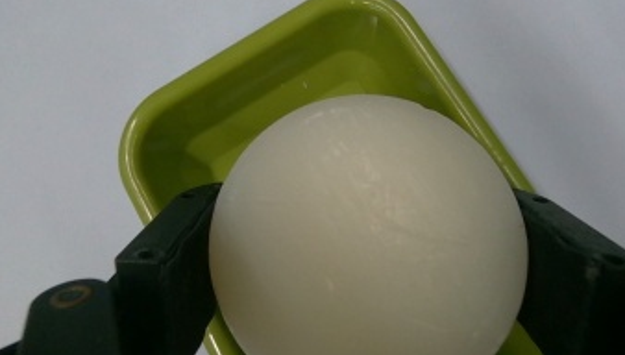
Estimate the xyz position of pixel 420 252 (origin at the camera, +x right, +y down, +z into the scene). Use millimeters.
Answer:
(19, 13, 70)

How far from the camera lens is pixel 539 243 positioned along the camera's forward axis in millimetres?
78

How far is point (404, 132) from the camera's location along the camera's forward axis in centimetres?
7.5

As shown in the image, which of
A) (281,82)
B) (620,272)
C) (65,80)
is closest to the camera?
(620,272)

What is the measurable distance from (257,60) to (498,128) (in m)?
0.084

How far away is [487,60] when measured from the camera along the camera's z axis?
14.1 centimetres

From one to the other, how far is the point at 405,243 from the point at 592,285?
0.102 feet

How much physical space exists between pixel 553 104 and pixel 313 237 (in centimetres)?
11.0

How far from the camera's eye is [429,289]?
70mm

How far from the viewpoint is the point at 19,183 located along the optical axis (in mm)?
153

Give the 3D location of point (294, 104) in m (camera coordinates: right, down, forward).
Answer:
(-0.006, -0.024, 0.135)

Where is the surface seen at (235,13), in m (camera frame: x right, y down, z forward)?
(-0.030, -0.063, 0.155)

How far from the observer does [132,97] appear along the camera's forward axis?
0.154 metres

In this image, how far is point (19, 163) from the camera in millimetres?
154

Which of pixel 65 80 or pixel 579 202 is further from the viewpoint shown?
pixel 65 80

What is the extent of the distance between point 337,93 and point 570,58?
0.271 feet

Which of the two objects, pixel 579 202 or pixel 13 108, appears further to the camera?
pixel 13 108

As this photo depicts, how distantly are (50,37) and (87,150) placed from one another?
0.170ft

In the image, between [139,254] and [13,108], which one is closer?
[139,254]

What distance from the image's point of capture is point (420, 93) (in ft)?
0.385

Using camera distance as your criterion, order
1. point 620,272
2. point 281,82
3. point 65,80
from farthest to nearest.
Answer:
point 65,80 > point 281,82 > point 620,272

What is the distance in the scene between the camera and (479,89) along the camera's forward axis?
5.51 inches

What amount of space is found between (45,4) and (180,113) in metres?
0.101
